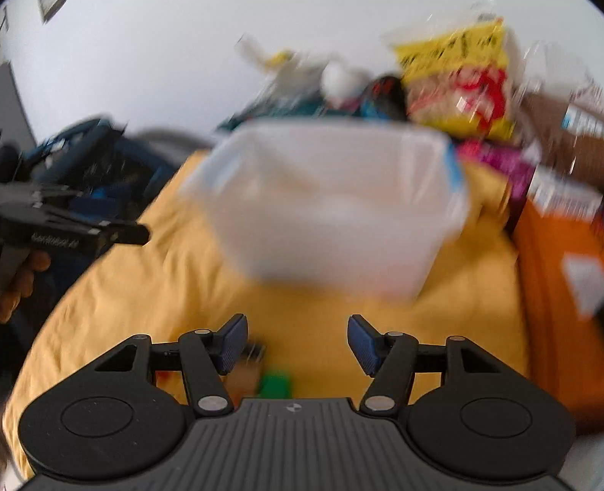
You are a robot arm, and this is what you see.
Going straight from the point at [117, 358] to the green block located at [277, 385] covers 18 centimeters.
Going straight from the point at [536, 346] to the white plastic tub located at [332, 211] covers 27 centimeters.
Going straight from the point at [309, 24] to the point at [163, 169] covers 58 centimeters.
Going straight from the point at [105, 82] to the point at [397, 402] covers 134 centimeters.
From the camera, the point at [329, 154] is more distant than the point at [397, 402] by 32 centimeters.
